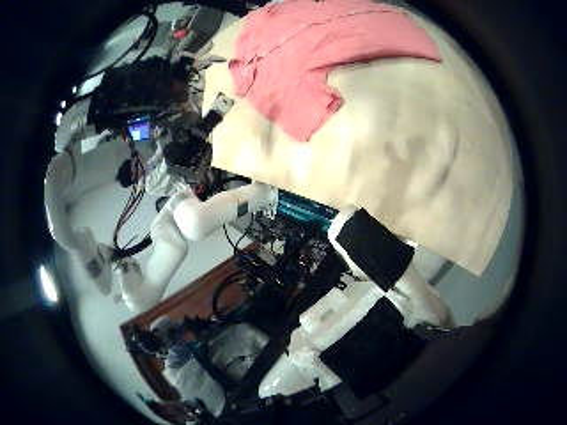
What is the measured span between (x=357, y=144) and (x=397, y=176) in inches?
4.25

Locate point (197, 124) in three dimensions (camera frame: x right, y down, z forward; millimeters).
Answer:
(-131, -136, 172)

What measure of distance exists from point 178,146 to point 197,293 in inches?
63.77

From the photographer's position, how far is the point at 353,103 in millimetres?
207

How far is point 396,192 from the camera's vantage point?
220 millimetres

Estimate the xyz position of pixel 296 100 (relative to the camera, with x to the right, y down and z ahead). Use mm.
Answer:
(45, -271, 273)

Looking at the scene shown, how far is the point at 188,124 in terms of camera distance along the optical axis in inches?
6.51

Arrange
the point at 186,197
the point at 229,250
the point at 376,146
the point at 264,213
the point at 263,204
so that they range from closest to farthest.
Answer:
the point at 376,146
the point at 186,197
the point at 263,204
the point at 264,213
the point at 229,250

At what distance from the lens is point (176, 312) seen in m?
0.930

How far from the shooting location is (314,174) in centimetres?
32.7

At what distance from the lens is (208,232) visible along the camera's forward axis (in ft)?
1.047

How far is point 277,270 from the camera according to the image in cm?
26.3

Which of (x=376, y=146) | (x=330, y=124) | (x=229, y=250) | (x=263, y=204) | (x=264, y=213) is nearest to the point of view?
(x=376, y=146)

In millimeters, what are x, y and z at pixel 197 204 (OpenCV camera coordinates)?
(-210, -11, 313)

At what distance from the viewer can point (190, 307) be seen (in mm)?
1037

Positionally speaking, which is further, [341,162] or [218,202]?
[218,202]

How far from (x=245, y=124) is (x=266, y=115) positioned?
0.336 ft

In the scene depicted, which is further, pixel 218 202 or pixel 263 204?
pixel 263 204

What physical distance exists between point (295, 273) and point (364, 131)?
69.6 cm

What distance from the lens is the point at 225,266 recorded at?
1524 mm

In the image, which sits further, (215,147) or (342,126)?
(215,147)

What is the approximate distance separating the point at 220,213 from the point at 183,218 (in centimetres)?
9.8

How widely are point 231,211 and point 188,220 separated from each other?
0.120 metres
